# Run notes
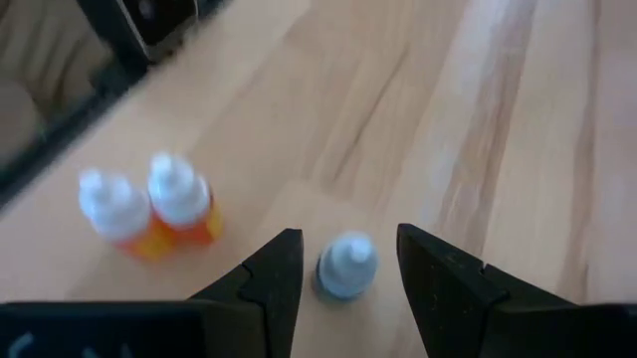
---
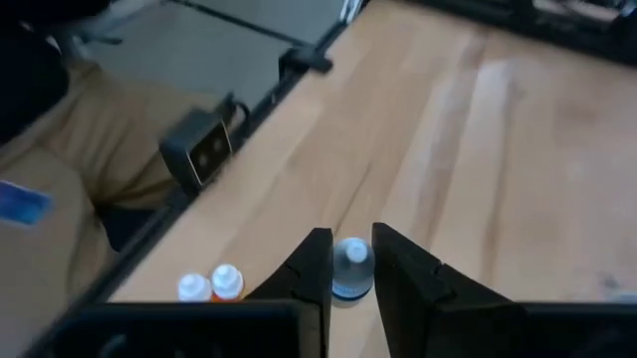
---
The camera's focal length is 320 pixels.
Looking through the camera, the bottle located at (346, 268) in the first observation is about 10.1 centimetres away.
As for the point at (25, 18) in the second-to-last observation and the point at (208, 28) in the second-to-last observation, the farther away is the point at (25, 18) in the second-to-last observation.
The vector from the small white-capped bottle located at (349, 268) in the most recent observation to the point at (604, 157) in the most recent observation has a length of 37.0 centimetres.
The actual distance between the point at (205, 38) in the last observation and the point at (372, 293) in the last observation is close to 193.1 centimetres.
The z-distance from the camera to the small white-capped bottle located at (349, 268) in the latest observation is 9.6 centimetres.
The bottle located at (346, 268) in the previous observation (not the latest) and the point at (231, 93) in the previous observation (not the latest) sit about 11.1 centimetres from each other.
